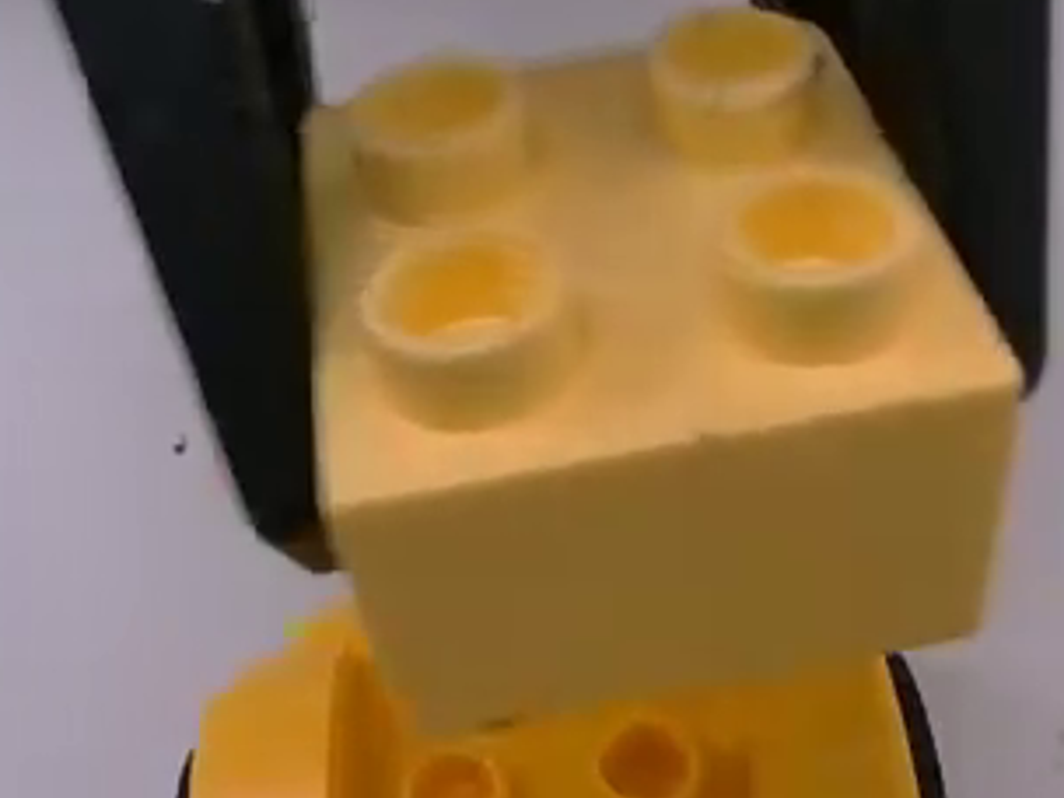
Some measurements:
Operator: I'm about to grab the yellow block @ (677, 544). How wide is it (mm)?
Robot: 32 mm
